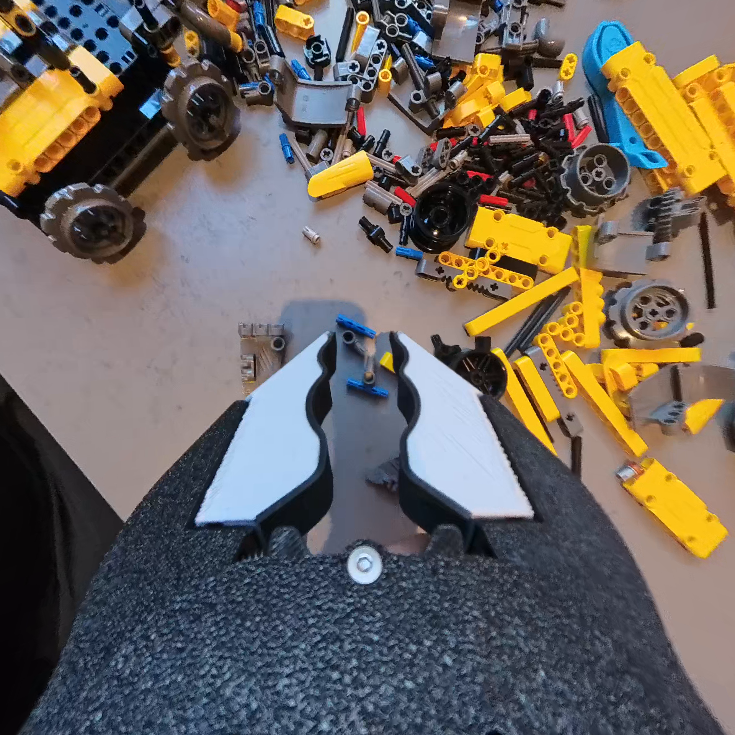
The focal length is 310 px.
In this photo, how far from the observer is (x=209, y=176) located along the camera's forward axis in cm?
18.0

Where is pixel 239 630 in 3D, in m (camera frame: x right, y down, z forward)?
(-0.018, 0.038, 0.044)

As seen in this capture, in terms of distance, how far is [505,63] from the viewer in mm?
184

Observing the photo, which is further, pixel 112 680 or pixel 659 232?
pixel 659 232

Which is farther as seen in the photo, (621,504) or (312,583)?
(621,504)

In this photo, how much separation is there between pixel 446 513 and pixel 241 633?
1.64 inches

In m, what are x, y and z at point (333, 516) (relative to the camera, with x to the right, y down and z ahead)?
(-0.020, 0.085, 0.176)

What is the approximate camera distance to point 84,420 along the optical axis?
17.4 centimetres

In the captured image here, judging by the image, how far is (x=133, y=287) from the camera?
177 millimetres

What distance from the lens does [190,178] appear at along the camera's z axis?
0.588ft

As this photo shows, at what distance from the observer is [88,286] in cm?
17.6

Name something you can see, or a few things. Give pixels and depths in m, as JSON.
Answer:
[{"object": "small black spoked wheel", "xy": [477, 366], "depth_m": 0.164}, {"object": "grey counter", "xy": [179, 298], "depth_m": 0.177}]

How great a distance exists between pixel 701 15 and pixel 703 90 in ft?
0.213

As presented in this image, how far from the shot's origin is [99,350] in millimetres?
175

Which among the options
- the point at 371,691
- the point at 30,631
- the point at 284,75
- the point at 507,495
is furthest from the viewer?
the point at 30,631

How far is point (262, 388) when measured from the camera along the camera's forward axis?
9.9cm

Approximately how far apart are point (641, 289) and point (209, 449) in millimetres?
218

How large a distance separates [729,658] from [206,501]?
30.4 cm
